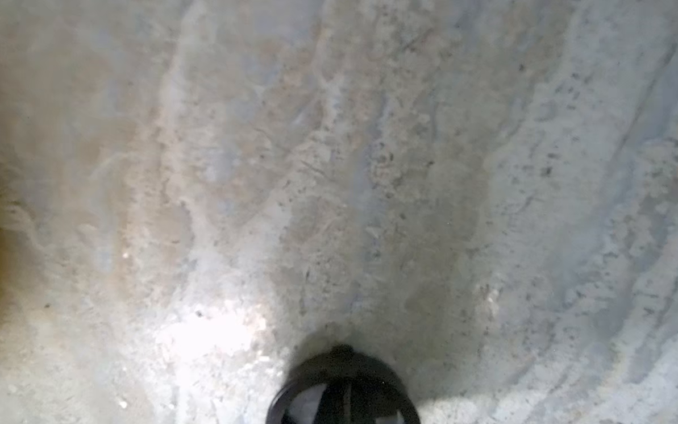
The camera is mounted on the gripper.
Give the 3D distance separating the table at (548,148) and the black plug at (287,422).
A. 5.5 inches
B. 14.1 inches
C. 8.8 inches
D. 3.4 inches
D.
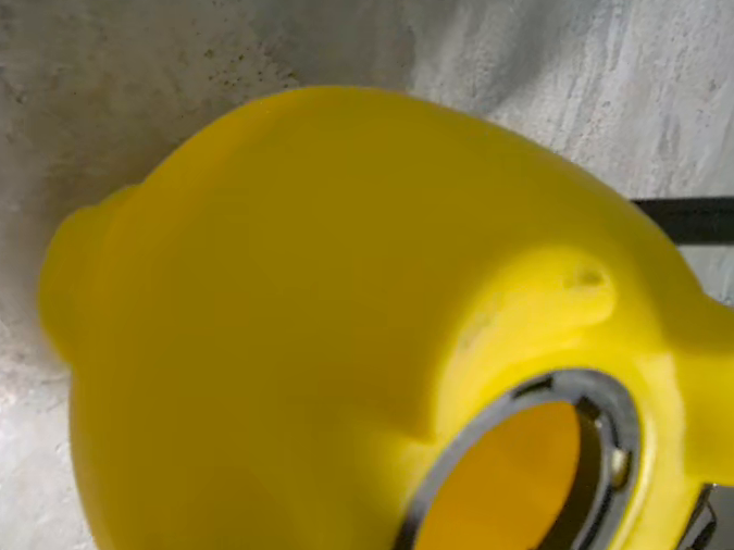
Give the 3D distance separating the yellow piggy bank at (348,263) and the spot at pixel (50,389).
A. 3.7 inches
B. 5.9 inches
A.
